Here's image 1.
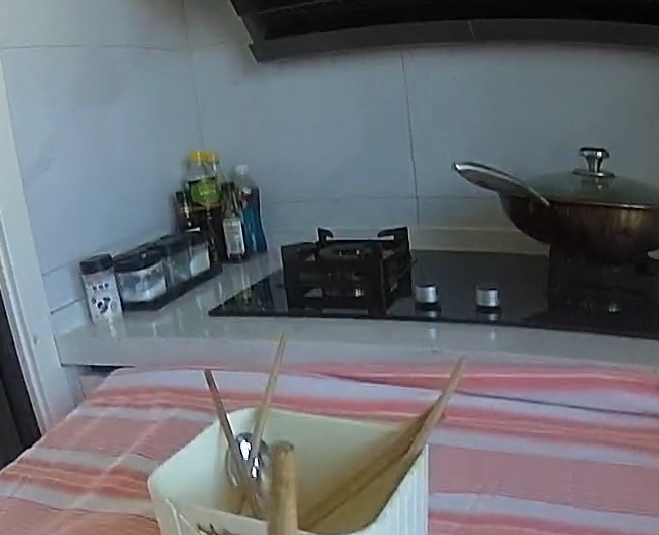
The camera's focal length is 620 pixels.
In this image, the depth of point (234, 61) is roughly 134.0 centimetres.
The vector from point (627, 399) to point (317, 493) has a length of 39.6 centimetres.
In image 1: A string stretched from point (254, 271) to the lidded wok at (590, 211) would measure 66.4 centimetres.
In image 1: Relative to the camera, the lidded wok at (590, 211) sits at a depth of 79.7 centimetres.
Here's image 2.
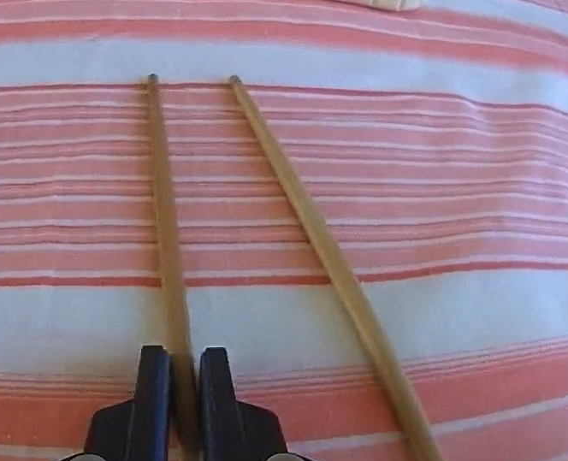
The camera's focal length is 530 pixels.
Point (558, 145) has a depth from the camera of 20.9 centimetres.
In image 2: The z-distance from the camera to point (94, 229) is 14.0 centimetres.
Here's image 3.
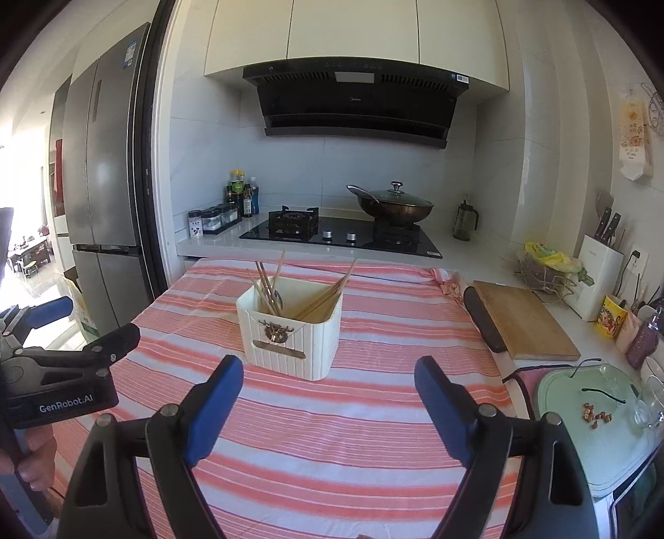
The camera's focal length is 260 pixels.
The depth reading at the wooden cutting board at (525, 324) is 44.1 centimetres.
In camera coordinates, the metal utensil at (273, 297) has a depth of 47.4 centimetres.
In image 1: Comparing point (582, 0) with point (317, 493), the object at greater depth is point (582, 0).
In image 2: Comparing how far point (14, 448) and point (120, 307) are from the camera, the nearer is point (14, 448).
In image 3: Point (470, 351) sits 47.0 centimetres from the camera.
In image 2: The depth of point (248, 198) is 15.6 centimetres.
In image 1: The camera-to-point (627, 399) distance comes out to 62.6 centimetres.
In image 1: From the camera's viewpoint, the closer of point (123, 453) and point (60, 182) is point (123, 453).
